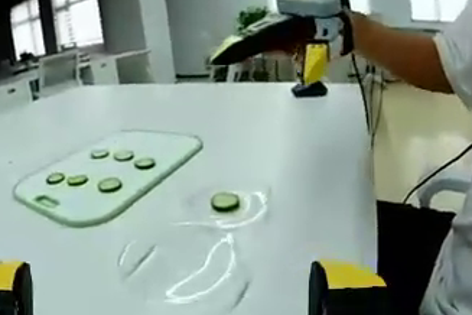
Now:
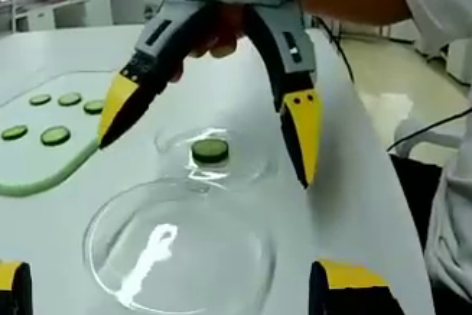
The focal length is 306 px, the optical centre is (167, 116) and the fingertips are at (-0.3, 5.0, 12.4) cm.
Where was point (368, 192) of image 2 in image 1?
[348, 231]
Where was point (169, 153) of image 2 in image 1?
[195, 203]
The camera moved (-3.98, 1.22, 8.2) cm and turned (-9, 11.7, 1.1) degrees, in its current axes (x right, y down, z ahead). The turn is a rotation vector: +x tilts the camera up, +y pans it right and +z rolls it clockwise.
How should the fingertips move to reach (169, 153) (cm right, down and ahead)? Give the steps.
In image 1: (195, 203)
Lens distortion: small
Without the rotation = (195, 203) rotated by (9, -11.7, -1.1) degrees = (133, 153)
Parallax in x = 133 - 169 = -36 px
Pixels from centre = 133 - 167 = -34 px
Depth = (focal length × move right - pixels from centre × move ahead) / parallax = (306 × (-3.98) - (-34) × 8.2) / (-36) = (-1217.88 - (-278.8)) / (-36) = -939.08 / (-36) = 26.1 cm
Right of the camera = (x - centre x) × depth / focal length = (169 - 167) × 26.1 / 306 = 0.2 cm
Down from the camera = (y - centre y) × depth / focal length = (153 - 116) × 26.1 / 306 = 3.2 cm
Offset = (right, down, depth) - fingertips = (0.2, 3.2, 26.1) - (-0.3, 5.0, 12.4) = (0.5, -1.8, 13.7) cm
Is that point where the fingertips would close? no
